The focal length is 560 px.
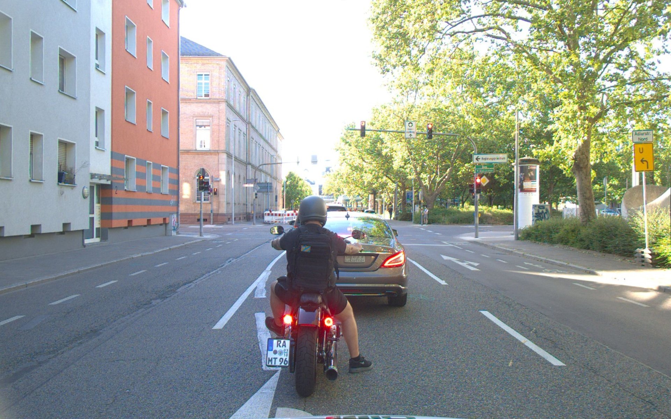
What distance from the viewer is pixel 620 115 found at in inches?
889

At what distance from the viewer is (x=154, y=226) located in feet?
90.6

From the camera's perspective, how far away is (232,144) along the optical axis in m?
51.4

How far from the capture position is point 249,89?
196 ft

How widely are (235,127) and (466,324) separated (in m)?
47.9

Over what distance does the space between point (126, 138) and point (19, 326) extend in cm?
1703

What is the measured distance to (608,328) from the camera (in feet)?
24.5

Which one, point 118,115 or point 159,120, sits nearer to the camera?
point 118,115

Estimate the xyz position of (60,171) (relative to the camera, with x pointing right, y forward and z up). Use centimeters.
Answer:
(-883, 1779, 105)

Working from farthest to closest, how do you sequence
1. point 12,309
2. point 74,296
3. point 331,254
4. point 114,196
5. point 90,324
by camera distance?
1. point 114,196
2. point 74,296
3. point 12,309
4. point 90,324
5. point 331,254

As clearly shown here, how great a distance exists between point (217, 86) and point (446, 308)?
4277 centimetres

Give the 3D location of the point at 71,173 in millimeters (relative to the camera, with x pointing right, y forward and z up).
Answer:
(-8853, 18568, 1018)

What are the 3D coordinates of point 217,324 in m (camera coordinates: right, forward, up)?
(-1.64, 7.47, -1.49)

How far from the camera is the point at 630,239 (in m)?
16.6

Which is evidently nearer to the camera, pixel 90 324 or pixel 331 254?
pixel 331 254

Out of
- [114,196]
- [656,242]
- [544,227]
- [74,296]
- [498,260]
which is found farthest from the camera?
[544,227]

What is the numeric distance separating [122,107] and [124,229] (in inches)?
189

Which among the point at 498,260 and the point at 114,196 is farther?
the point at 114,196

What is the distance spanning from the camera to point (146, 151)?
84.7 feet

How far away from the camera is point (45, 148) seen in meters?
16.7

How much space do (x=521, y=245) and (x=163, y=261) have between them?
14322 millimetres

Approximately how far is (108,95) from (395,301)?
16897mm

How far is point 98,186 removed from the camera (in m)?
21.7
